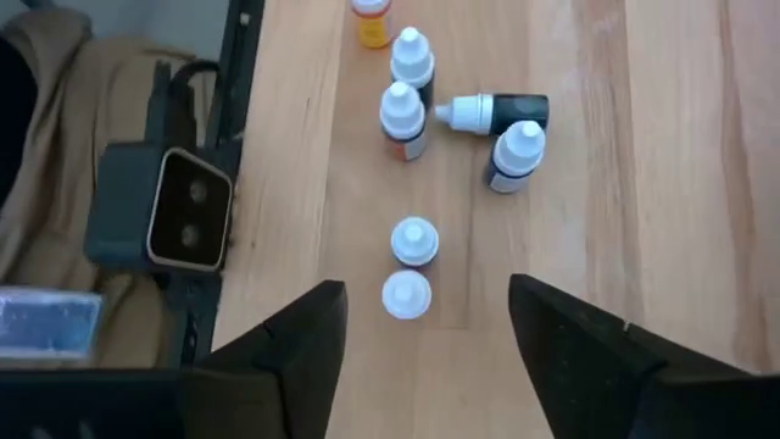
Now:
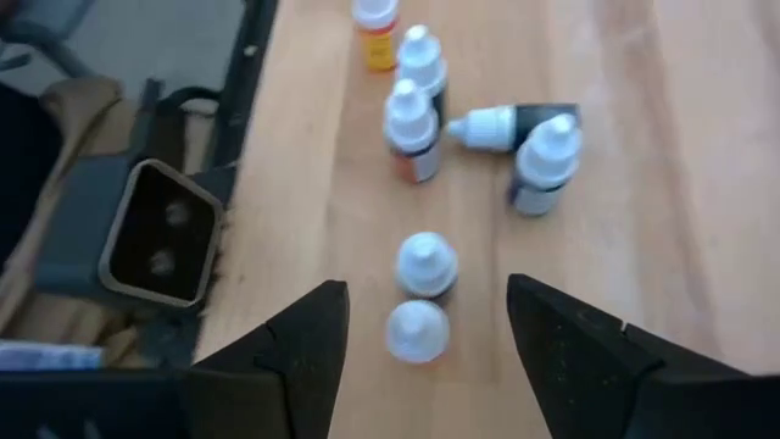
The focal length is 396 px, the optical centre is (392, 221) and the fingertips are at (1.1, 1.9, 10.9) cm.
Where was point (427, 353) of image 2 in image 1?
[415, 312]
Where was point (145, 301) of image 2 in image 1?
[178, 269]
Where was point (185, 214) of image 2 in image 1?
[204, 190]
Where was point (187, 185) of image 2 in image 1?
[205, 168]
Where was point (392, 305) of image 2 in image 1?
[386, 272]
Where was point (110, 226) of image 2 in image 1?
[151, 210]
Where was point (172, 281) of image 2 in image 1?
[198, 250]
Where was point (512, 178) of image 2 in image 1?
[489, 162]
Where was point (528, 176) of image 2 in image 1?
[502, 166]
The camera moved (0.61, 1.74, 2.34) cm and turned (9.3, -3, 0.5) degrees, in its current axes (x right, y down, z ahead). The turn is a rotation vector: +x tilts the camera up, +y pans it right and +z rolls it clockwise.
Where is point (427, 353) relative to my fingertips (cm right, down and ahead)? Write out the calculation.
Same point in image 1: (415, 312)
Lens distortion: small
With the camera's turn undone = (415, 312) rotated by (-9.3, 3, -0.5) degrees = (439, 383)
Disparity in y = 383 - 353 = 30 px
Pixels from centre = 383 - 221 = 162 px
Depth = (focal length * move down - pixels from centre * move ahead) / disparity = (396 * 1.74 - 162 * 2.34) / 30 = (689.04 - 379.08) / 30 = 309.96 / 30 = 10.3 cm
Right of the camera = (x - centre x) * depth / focal length = (427 - 392) * 10.3 / 396 = 0.9 cm
Down from the camera = (y - centre y) * depth / focal length = (353 - 221) * 10.3 / 396 = 3.4 cm
From the fingertips = (right, down, depth) - fingertips = (0.9, 3.4, 10.3) - (1.1, 1.9, 10.9) = (-0.2, 1.5, -0.6) cm
Between the fingers? maybe
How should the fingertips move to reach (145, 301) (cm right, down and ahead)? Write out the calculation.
Same point in image 1: (178, 269)
Lens distortion: small
With the camera's turn undone = (178, 269) rotated by (-9.3, 3, -0.5) degrees = (198, 336)
Disparity in x = 198 - 145 = 53 px
Pixels from centre = 198 - 392 = -194 px
Depth = (focal length * move right - pixels from centre * move ahead) / disparity = (396 * 0.61 - (-194) * 2.34) / 53 = (241.56 - (-453.96)) / 53 = 695.52 / 53 = 13.1 cm
Right of the camera = (x - centre x) * depth / focal length = (145 - 392) * 13.1 / 396 = -8.2 cm
Down from the camera = (y - centre y) * depth / focal length = (301 - 221) * 13.1 / 396 = 2.6 cm
From the fingertips = (right, down, depth) - fingertips = (-8.2, 2.6, 13.1) - (1.1, 1.9, 10.9) = (-9.3, 0.7, 2.2) cm
Between the fingers? no
